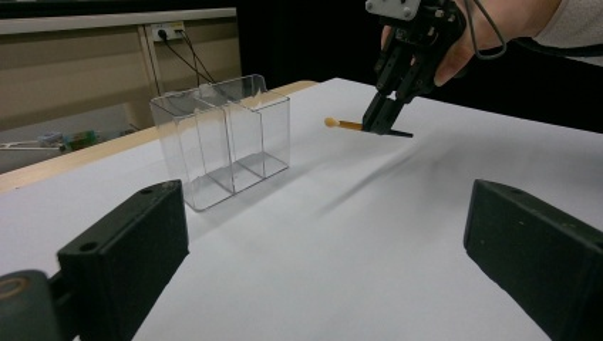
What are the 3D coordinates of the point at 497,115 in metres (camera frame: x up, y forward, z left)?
(0.097, 0.535, -0.341)

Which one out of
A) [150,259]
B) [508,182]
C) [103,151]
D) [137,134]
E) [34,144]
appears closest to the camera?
[150,259]

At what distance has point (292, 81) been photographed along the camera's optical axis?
158.9 cm

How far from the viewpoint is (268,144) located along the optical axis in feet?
1.100

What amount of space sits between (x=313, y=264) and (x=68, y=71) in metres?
1.616

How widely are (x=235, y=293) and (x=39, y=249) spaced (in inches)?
6.95

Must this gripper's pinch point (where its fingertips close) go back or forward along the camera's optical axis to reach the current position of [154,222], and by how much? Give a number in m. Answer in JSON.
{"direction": "back", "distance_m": 0.037}

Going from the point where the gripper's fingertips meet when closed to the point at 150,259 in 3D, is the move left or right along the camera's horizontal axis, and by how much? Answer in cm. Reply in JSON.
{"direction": "left", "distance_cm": 4.6}

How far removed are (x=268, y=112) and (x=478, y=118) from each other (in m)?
0.394

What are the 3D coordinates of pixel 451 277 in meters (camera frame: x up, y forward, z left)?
(-0.085, 0.243, -0.119)

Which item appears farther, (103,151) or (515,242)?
(103,151)

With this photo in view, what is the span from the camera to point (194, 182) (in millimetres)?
286

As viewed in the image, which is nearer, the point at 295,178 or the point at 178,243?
the point at 178,243

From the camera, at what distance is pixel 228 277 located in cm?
23.9

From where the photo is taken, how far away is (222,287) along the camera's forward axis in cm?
23.1

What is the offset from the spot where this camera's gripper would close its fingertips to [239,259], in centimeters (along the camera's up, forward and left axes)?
(-6.6, 14.2, 6.1)

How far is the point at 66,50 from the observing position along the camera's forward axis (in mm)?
1325

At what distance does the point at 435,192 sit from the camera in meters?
0.343

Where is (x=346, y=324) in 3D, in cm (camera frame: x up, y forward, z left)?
(-10.4, 20.8, -3.0)

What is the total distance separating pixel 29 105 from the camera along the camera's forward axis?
1325mm

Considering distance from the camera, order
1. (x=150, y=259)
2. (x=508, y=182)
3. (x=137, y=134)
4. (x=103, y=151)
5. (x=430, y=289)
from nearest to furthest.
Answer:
1. (x=150, y=259)
2. (x=430, y=289)
3. (x=508, y=182)
4. (x=103, y=151)
5. (x=137, y=134)

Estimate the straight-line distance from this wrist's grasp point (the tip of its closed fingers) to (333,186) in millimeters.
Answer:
237

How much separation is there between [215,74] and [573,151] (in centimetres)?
179.4

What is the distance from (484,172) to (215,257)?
0.329 m

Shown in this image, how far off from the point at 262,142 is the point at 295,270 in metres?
0.141

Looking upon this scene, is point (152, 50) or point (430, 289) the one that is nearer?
point (430, 289)

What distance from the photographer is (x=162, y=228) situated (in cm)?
8.0
